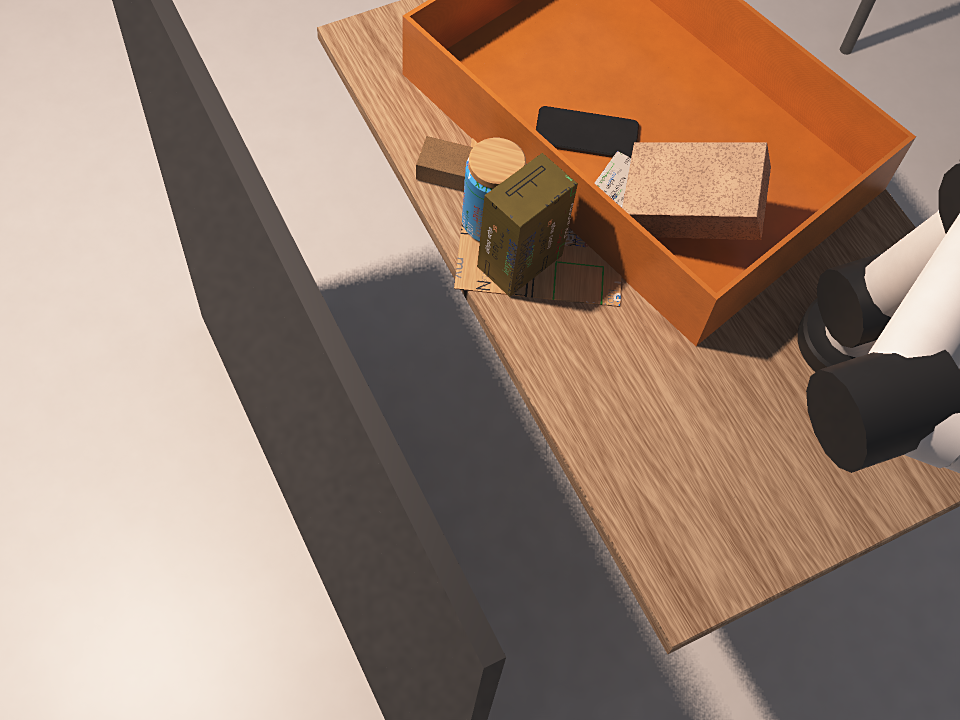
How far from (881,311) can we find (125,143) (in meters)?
1.686

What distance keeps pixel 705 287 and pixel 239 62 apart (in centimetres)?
152.2

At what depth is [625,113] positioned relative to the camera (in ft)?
5.869

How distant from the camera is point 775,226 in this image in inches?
67.28

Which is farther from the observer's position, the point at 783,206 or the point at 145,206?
the point at 145,206

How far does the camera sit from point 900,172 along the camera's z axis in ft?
8.658

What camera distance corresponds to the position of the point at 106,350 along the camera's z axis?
2325mm

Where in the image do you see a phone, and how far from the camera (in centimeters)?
(587, 131), 175.9 centimeters

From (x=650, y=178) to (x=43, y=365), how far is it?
1278mm

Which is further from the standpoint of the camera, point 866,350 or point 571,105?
point 571,105

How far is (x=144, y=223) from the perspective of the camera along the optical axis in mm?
2465

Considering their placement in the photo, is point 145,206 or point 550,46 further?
point 145,206

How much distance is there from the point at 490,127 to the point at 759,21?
1.374ft

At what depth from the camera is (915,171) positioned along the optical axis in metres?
2.643

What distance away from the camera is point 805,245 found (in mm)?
1646

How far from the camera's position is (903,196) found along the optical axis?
260.9 centimetres

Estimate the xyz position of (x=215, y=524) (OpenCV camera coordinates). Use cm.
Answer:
(-47.1, 29.3, 217.5)

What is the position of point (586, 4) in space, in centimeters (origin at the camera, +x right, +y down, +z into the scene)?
(16.5, -54.9, 188.6)
